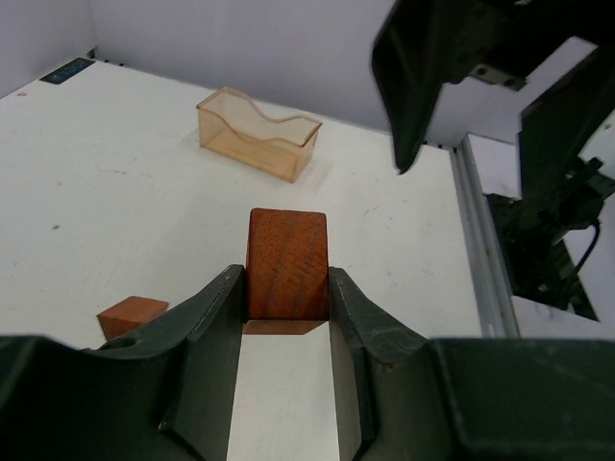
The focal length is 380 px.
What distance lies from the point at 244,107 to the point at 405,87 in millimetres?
423

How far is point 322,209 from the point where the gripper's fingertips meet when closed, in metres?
0.36

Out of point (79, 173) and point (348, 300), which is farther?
point (79, 173)

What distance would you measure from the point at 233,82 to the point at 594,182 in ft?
1.99

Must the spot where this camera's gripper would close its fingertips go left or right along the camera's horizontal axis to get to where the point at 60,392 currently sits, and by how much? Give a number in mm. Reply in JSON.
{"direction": "left", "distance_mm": 21}

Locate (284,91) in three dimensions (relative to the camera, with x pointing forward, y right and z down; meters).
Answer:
(0.729, -0.030, -0.276)

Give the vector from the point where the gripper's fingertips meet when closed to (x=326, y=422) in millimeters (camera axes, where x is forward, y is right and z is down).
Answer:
(169, 27, 143)

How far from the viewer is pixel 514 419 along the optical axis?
30 mm

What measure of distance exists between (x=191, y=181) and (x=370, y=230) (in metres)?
0.24

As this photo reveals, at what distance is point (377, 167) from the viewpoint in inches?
23.81

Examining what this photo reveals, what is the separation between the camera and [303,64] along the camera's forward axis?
69.1 cm

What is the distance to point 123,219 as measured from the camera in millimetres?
433

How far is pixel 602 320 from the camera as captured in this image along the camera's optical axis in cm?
46.8

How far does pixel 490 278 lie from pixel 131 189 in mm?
468

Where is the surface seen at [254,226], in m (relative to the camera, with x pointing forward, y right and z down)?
(0.143, -0.017, -0.003)

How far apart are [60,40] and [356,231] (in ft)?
1.99

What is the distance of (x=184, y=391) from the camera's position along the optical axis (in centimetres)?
7.0

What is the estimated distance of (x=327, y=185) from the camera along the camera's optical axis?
54.7 cm

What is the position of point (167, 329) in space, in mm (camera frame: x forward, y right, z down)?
(84, -30, 21)

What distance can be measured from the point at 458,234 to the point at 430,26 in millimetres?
402

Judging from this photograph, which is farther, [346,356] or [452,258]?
[452,258]

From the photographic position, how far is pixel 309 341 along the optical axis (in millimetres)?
369

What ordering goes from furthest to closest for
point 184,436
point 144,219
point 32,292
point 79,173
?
1. point 79,173
2. point 144,219
3. point 32,292
4. point 184,436

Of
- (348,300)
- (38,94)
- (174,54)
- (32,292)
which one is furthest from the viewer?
(174,54)

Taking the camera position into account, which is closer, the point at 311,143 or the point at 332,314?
the point at 332,314

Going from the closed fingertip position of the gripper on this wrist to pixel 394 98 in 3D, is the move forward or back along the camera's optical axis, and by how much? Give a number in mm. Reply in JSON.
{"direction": "forward", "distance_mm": 48}

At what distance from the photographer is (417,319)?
0.41 meters
